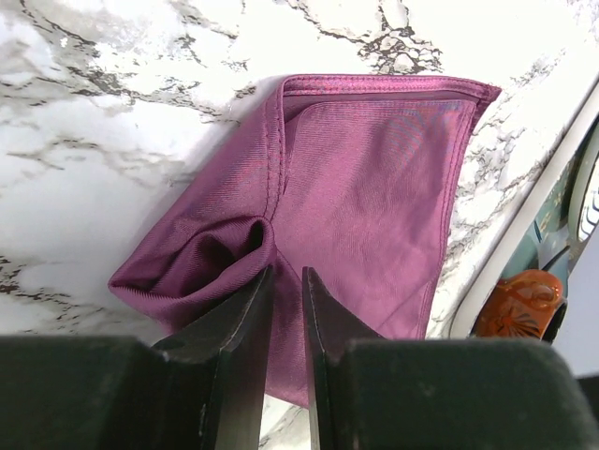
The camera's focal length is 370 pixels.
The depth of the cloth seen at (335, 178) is 6.6 in.
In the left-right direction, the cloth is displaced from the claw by 0.9 in to the right.
